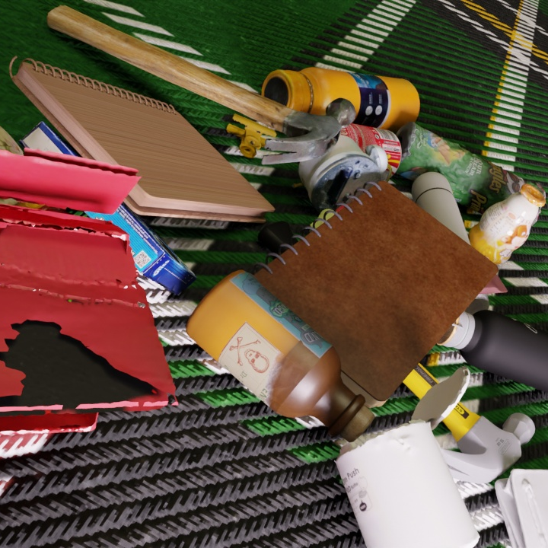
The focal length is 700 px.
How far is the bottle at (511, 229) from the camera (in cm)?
87.7
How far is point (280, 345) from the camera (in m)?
0.513
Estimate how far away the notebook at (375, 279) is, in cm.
66.1
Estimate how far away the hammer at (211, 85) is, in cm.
73.2
